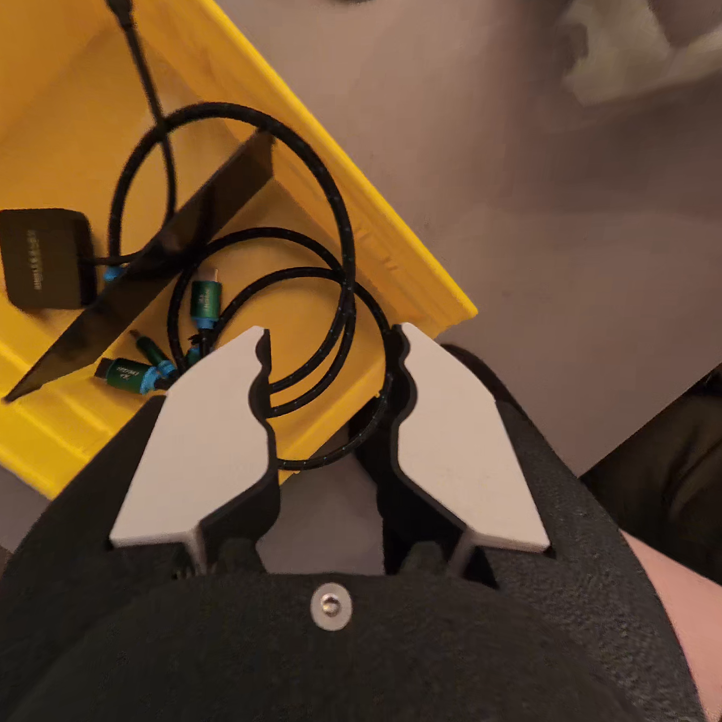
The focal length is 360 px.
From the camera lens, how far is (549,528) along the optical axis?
0.067 metres

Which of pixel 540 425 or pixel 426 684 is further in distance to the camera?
pixel 540 425

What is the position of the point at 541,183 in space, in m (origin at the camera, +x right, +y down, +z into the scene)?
(0.133, -0.131, 0.275)

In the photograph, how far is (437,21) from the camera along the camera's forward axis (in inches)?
9.50

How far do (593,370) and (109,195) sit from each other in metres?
0.390

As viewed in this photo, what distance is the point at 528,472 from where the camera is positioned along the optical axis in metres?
0.077

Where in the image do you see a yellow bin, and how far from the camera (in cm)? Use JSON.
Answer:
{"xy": [22, 109], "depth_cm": 20.7}

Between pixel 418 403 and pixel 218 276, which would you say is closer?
pixel 418 403

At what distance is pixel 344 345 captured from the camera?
222 mm

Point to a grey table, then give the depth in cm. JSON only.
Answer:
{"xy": [557, 202], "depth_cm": 28.0}

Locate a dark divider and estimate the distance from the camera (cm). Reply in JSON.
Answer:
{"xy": [166, 258], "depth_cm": 20.2}

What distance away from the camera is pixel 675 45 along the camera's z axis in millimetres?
268

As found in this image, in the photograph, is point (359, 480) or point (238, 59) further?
point (359, 480)

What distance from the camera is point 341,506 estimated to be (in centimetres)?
30.6

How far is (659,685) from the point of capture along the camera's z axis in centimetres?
5.0

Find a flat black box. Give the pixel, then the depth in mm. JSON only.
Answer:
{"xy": [43, 258], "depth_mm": 211}

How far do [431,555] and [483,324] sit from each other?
0.833 feet

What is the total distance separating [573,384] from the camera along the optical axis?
31.5cm

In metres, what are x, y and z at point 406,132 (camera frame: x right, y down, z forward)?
(0.031, -0.160, 0.253)

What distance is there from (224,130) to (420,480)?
26.0 cm
